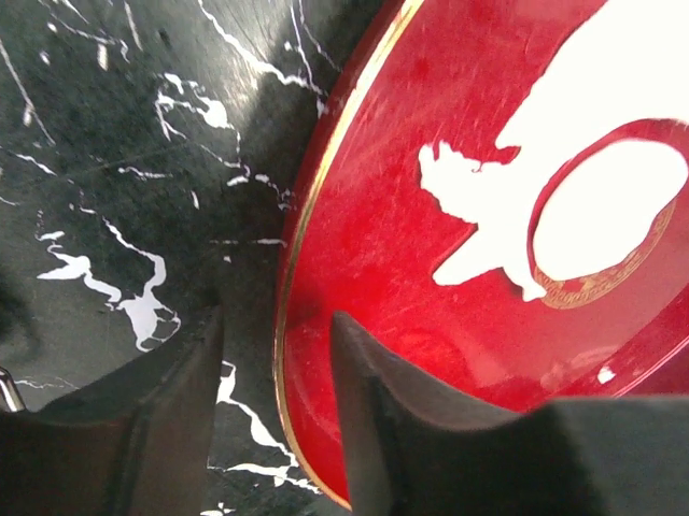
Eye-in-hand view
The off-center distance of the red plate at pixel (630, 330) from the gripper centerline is 18 centimeters right.
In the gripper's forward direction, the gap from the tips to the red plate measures 4 centimeters.
